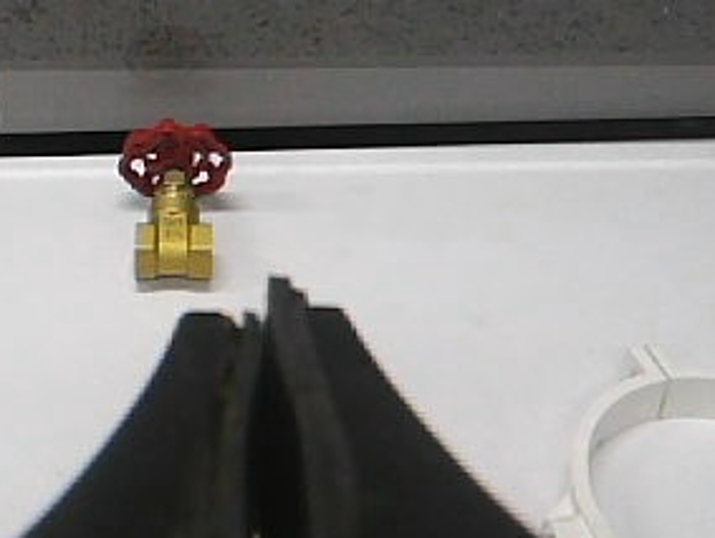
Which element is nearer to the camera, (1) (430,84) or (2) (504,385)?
(2) (504,385)

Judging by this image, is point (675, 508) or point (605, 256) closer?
point (675, 508)

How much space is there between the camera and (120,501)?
86mm

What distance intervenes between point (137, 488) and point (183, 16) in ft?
1.62

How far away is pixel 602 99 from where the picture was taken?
639mm

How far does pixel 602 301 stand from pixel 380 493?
47.4 centimetres

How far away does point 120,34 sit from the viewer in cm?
56.3

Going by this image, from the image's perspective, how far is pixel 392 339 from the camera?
523mm

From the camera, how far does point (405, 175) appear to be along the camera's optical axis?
2.016 ft

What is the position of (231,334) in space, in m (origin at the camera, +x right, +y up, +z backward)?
(-0.012, -0.006, -0.119)

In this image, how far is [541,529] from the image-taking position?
453mm

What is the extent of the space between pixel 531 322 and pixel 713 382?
76mm

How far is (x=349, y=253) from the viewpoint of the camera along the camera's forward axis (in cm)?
56.4

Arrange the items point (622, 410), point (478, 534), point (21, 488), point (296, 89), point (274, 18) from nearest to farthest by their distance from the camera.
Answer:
point (478, 534) → point (21, 488) → point (622, 410) → point (274, 18) → point (296, 89)

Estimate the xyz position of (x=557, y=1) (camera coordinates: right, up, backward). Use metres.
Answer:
(0.094, 0.126, -0.584)

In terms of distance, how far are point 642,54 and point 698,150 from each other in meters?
0.06

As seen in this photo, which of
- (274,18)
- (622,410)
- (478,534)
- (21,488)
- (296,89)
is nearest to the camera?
(478,534)

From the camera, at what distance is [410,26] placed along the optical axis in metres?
0.58

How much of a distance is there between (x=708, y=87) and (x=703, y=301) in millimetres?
141

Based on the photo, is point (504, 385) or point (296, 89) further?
point (296, 89)

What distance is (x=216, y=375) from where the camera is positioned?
4.32 inches

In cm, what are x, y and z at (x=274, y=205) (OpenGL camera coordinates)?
(-3.9, 3.0, -58.7)

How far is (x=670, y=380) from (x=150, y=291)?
0.700ft
